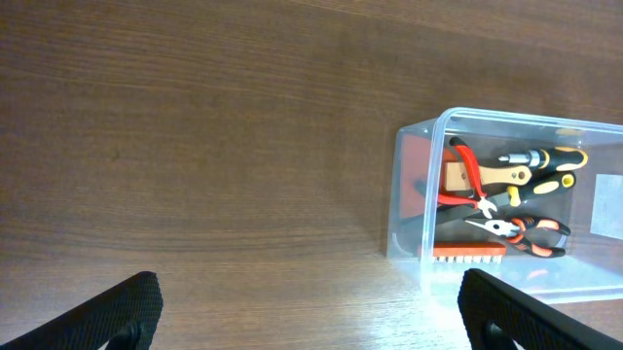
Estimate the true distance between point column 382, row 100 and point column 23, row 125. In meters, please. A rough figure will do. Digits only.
0.36
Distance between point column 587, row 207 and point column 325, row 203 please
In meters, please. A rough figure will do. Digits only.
0.39
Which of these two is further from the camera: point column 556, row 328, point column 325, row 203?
point column 325, row 203
